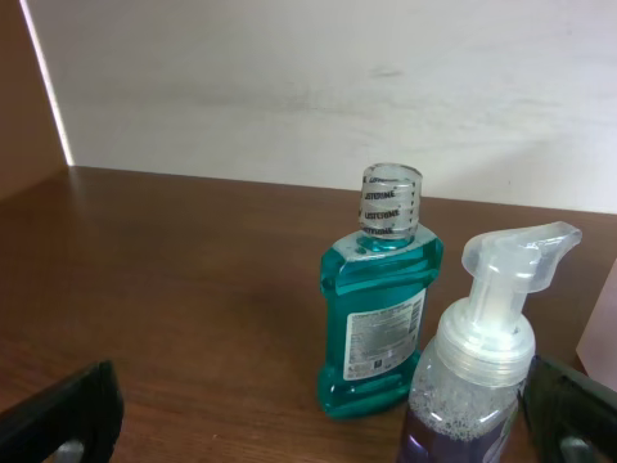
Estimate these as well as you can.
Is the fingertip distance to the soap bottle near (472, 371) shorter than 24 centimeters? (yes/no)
yes
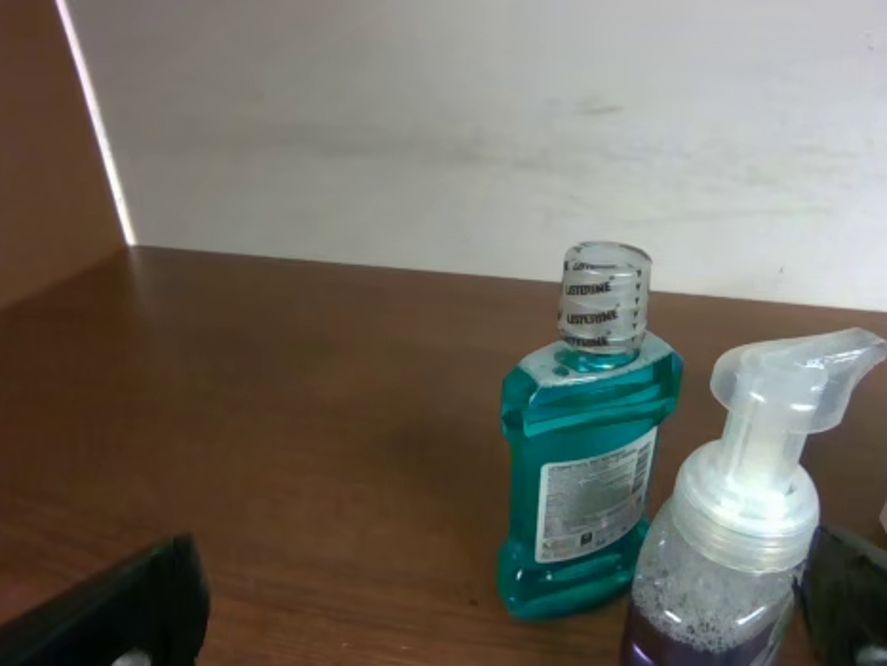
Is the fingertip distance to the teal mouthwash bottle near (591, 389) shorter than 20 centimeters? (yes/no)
yes
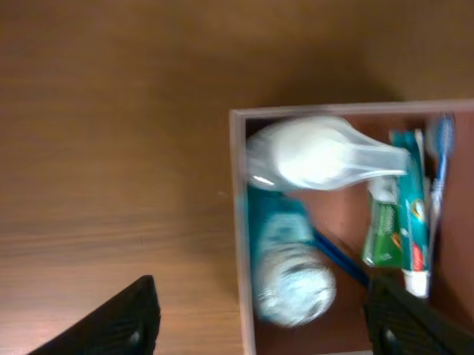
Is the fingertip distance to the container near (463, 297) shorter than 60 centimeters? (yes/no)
yes
